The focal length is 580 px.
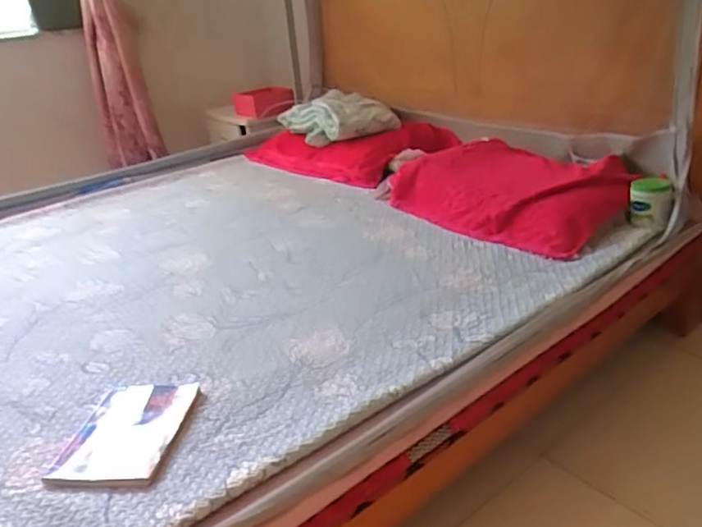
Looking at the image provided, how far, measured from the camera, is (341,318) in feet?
3.938

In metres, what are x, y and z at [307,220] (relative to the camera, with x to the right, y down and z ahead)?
(-0.127, -0.125, 1.696)

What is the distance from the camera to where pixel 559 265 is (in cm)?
127.3

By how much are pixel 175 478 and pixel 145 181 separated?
4.774 ft

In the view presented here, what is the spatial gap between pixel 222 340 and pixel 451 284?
49.5 centimetres

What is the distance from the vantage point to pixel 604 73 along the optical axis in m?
1.587

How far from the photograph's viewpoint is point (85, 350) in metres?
1.171

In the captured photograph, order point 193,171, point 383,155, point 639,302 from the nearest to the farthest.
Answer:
point 639,302 < point 383,155 < point 193,171

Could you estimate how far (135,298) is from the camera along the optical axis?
134.0 centimetres

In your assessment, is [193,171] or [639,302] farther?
[193,171]

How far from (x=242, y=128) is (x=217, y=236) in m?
0.956

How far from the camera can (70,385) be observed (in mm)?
1084

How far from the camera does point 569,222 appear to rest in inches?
50.49

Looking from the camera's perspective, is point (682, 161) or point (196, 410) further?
point (682, 161)

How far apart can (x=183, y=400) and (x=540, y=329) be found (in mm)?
638

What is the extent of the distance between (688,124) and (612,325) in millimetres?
548

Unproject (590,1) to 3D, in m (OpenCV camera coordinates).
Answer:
(0.597, -0.654, 1.459)

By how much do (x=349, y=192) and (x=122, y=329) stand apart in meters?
0.864

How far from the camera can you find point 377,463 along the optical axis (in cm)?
84.9

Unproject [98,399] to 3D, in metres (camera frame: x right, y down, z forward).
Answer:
(-0.441, 0.237, 1.019)

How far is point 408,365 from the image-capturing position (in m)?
1.021

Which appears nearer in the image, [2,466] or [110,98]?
[2,466]

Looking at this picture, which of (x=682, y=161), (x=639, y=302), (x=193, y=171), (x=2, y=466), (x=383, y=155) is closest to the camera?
(x=2, y=466)
